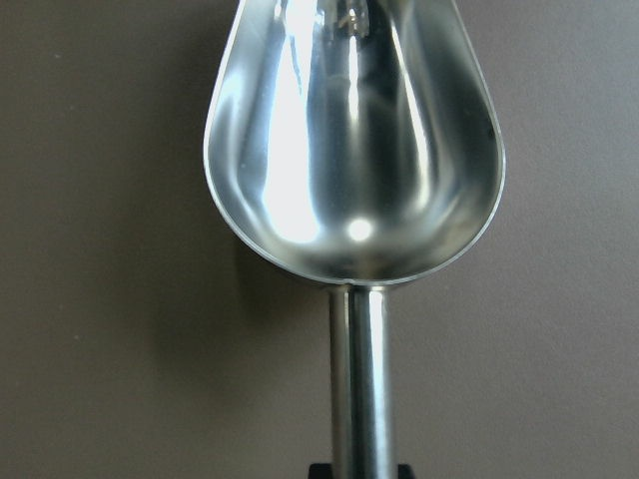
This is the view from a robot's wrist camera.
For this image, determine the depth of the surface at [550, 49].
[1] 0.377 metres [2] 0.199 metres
2
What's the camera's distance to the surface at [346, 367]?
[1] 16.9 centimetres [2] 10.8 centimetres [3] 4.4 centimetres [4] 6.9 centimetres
2
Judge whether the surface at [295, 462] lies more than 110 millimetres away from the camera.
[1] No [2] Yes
2
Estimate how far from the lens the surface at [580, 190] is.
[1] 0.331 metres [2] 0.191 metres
2
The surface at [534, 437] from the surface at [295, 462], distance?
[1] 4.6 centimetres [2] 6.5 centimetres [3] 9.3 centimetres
3
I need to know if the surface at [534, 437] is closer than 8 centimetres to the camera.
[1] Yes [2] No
2
